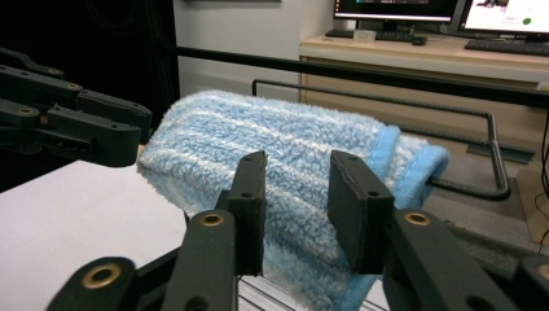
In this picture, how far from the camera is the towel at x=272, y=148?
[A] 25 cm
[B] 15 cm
[B] 15 cm

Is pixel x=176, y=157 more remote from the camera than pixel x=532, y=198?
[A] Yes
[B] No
[B] No

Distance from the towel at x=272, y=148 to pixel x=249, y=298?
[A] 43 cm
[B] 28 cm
[B] 28 cm

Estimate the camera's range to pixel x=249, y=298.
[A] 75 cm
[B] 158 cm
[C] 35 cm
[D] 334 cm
[C] 35 cm

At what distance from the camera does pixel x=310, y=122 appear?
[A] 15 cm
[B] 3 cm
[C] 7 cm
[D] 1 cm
[A] 15 cm

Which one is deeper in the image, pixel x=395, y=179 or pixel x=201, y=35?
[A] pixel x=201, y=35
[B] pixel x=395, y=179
[A] pixel x=201, y=35

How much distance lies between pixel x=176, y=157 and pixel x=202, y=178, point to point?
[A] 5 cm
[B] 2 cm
[B] 2 cm

